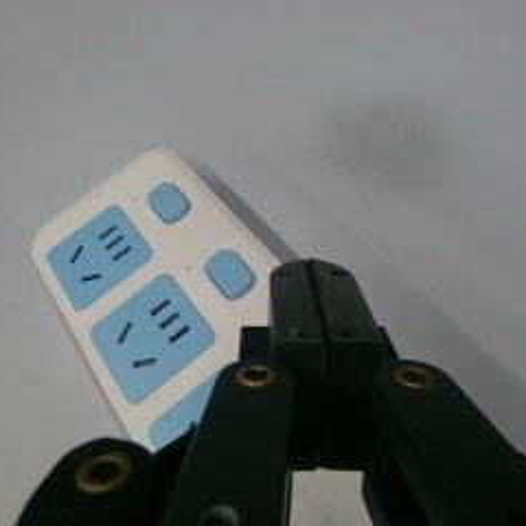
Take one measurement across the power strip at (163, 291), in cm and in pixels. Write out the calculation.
Physical size ≈ 6.9 cm
Opposite edges: (84, 349), (248, 231)
Apparent size = √((248 - 84)² + (349 - 231)²) = 202 px
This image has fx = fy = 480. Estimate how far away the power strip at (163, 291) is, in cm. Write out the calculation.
Distance = focal length · physical size / apparent size = 480 · 6.9 / 202 = 16.4 cm
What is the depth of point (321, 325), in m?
0.081
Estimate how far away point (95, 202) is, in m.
0.192
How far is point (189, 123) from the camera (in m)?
0.245
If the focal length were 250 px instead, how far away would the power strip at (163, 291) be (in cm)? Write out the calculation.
Distance = focal length · physical size / apparent size = 250 · 6.9 / 202 = 8.5 cm
